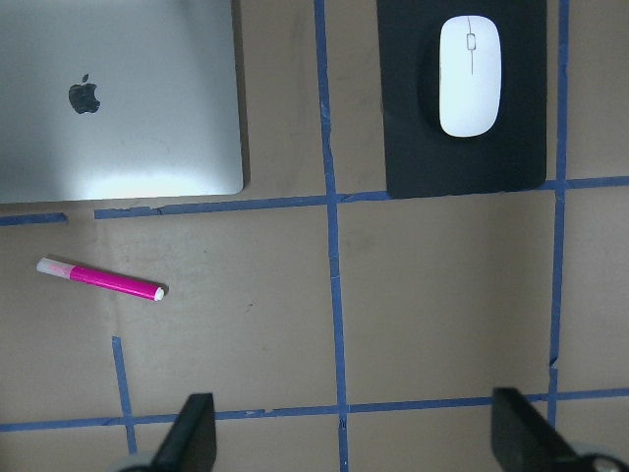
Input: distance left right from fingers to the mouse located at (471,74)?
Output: Right 133 millimeters.
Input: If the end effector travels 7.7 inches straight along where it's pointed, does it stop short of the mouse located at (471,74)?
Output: Yes.
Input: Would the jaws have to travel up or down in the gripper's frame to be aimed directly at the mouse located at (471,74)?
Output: Up.
